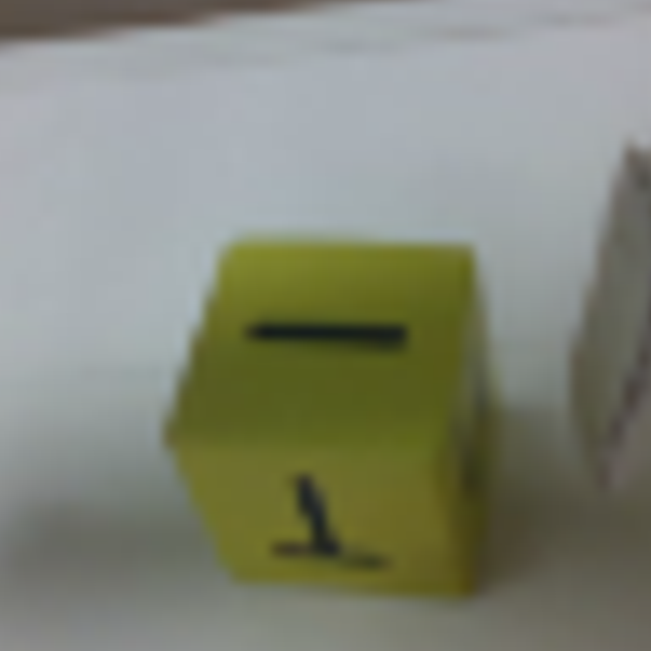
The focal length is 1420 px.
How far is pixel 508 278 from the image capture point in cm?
22.8

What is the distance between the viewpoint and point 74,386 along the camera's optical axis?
0.23 metres

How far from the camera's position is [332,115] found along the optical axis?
26.0 cm

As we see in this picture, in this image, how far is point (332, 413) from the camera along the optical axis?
0.551 feet

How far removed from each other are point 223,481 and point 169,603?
0.109ft

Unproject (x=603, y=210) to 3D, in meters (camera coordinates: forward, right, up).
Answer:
(0.233, 0.045, 0.019)

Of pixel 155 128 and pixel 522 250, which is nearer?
pixel 522 250

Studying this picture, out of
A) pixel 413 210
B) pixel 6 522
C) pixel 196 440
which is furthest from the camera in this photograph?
pixel 413 210

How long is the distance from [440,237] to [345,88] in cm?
4.3

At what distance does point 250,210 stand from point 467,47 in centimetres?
5.2

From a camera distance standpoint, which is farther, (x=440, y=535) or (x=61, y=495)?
(x=61, y=495)

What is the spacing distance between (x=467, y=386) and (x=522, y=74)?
0.320 feet

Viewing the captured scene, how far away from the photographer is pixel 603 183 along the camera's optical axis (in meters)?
0.24

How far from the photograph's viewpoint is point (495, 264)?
0.23 metres

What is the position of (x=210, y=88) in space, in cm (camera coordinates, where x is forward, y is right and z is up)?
(27.1, -2.2, 4.5)

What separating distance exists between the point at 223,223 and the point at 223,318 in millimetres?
69

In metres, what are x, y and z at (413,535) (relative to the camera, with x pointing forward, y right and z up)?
(0.178, 0.011, -0.026)

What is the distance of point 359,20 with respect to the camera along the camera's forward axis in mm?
275

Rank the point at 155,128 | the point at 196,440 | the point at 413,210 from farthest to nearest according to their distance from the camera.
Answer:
the point at 155,128 → the point at 413,210 → the point at 196,440

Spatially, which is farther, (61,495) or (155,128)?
(155,128)

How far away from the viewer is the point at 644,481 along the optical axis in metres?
0.20

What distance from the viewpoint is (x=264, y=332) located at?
18.1 centimetres

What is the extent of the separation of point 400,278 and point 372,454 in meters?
0.03
